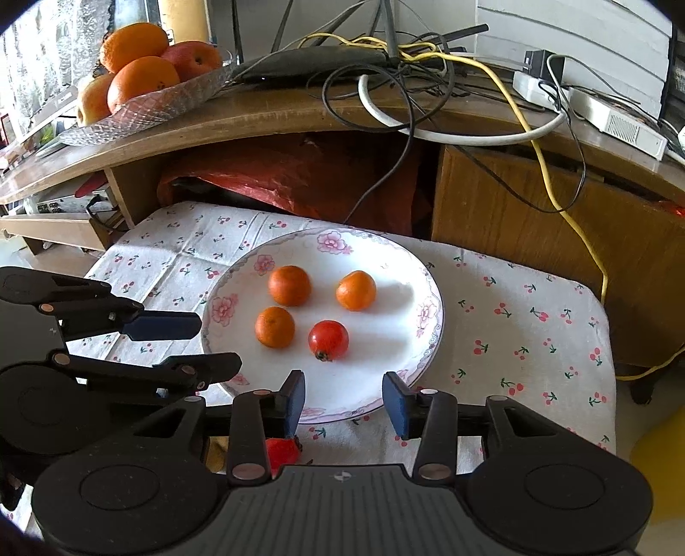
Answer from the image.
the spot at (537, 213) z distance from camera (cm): 24.5
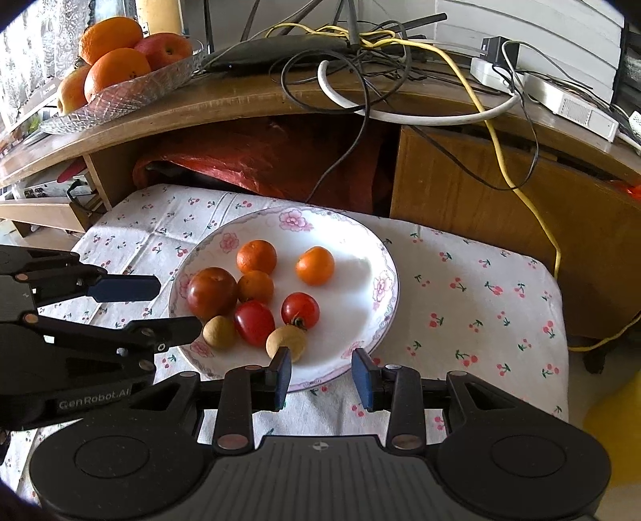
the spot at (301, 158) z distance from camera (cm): 36.2
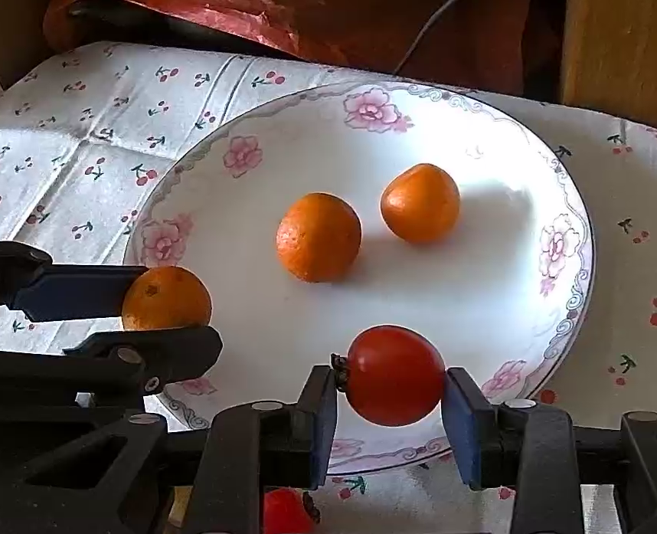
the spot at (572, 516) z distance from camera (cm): 6.1
